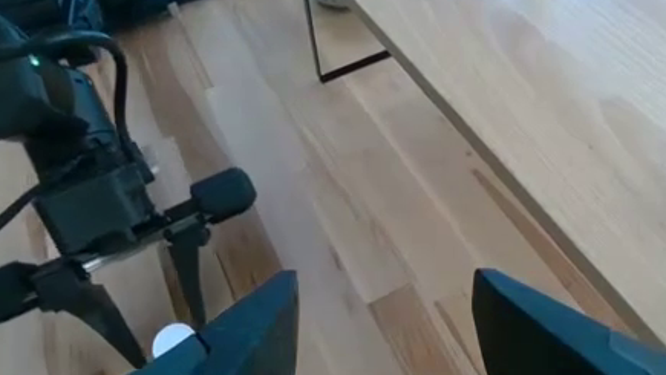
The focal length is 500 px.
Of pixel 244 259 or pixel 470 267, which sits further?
pixel 244 259

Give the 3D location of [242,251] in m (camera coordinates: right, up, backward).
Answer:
(-0.073, -0.052, -0.404)

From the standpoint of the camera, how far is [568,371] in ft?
0.224

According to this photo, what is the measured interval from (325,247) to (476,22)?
0.199 meters

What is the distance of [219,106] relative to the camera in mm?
512

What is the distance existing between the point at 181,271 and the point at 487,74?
9.01 inches

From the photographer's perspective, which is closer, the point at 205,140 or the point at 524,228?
the point at 524,228

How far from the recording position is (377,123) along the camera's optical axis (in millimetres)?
472

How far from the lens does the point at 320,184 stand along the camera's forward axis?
1.431 feet

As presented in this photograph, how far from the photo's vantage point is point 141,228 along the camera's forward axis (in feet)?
1.035

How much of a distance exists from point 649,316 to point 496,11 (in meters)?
0.208

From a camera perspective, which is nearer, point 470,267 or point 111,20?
point 470,267

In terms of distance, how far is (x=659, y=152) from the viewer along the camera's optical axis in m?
0.237

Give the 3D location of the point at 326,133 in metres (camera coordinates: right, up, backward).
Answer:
(-0.005, 0.050, -0.471)

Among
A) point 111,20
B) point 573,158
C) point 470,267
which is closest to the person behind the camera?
point 573,158

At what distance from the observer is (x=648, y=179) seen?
22.8cm

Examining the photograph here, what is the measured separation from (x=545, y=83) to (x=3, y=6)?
0.956 ft

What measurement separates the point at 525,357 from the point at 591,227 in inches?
6.26

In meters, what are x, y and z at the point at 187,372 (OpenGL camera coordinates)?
(-0.018, -0.024, -0.062)

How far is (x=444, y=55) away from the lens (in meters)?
0.296

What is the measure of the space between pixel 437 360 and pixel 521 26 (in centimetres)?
22.4

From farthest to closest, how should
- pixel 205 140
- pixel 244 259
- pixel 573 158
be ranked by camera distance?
pixel 205 140 > pixel 244 259 > pixel 573 158

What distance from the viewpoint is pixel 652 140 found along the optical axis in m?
0.242
